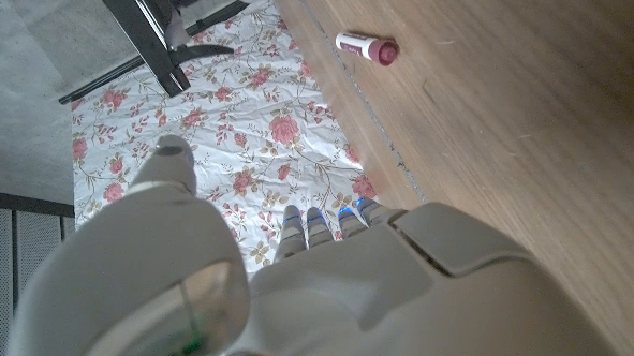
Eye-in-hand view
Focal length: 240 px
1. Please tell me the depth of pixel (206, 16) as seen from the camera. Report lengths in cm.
Approximately 90 centimeters.
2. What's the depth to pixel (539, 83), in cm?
Approximately 11 centimeters.
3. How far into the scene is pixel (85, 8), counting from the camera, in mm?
Approximately 755 millimeters.
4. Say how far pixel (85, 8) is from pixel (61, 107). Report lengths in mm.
Approximately 428 millimeters.
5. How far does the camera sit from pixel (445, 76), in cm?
Approximately 17 centimeters.
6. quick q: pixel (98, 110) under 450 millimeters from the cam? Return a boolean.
False
